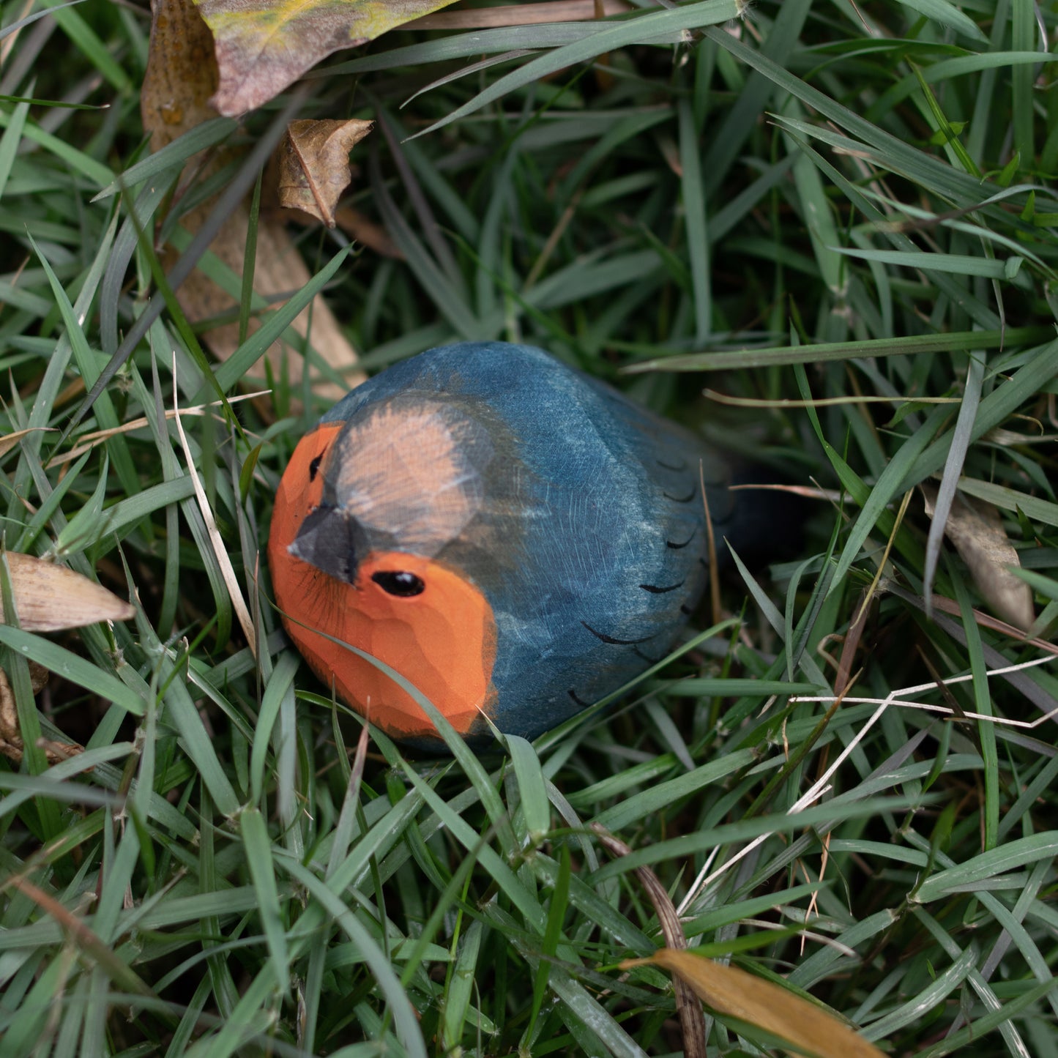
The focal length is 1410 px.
What's the distance to the yellow dried leaf seen at (318,164) from the camera position?
Options: 33.3 centimeters | 23.4 centimeters
23.4 centimeters
I'm about to grab the bird figurine. How wide is it?
Options: 11.3 centimeters | 5.9 centimeters
5.9 centimeters
Jaw opening for the yellow dried leaf seen at (318,164)?
1.3 centimeters
Work out how far the yellow dried leaf seen at (318,164) is from the bird figurine seen at (493,541).
Options: 13.9 centimeters | 7.6 centimeters
7.6 centimeters
Which is farther from the spot the photo was taken from, the bird figurine or the dry brown leaf seen at (986,554)?
Options: the bird figurine | the dry brown leaf
the dry brown leaf
